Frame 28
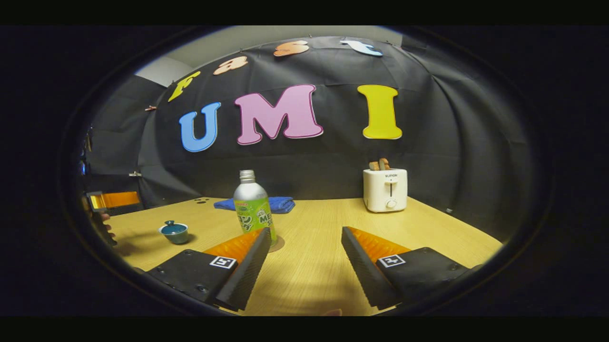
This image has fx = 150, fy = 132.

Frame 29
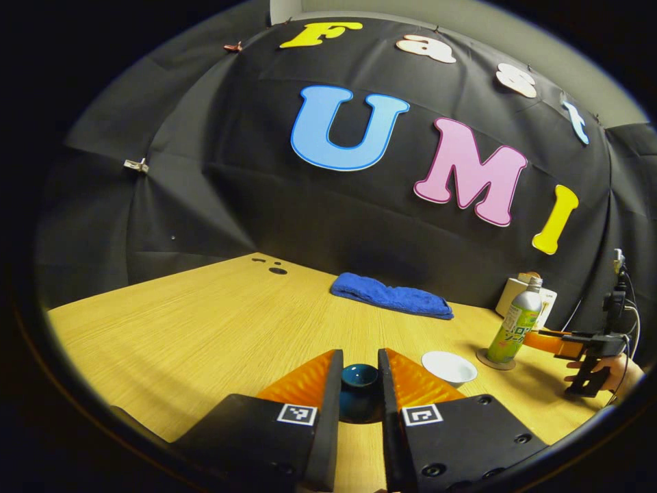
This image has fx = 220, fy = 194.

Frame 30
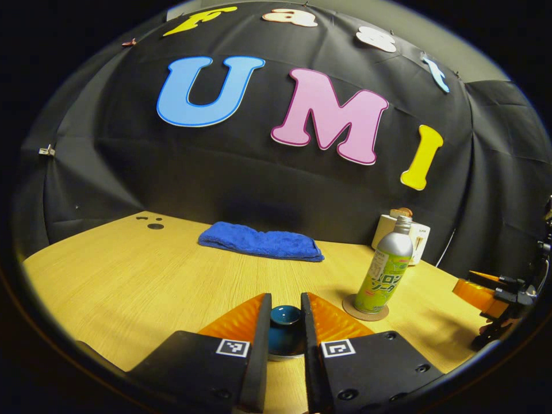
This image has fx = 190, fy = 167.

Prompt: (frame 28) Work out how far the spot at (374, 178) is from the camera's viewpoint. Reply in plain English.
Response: The camera is 0.401m from the spot at (374, 178).

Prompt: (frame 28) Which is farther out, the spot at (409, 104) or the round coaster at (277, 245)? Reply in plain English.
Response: It's the spot at (409, 104).

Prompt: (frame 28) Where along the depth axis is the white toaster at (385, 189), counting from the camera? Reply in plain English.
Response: 0.386m, roughly.

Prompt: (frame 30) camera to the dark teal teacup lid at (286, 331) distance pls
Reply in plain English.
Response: 0.096m, roughly.

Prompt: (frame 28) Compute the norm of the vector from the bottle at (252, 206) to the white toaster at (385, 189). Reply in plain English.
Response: About 0.366m apart.

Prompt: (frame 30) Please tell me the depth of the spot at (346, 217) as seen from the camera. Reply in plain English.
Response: It's about 0.671m away.

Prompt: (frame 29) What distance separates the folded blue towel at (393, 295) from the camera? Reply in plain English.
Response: Its depth is about 0.617m.

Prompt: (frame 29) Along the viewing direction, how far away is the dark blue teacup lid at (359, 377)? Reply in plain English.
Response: 0.107m from the camera.

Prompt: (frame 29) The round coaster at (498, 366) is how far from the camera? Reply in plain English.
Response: Close to 0.247m.

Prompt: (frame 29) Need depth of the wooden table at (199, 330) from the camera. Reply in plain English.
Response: It's 0.239m away.

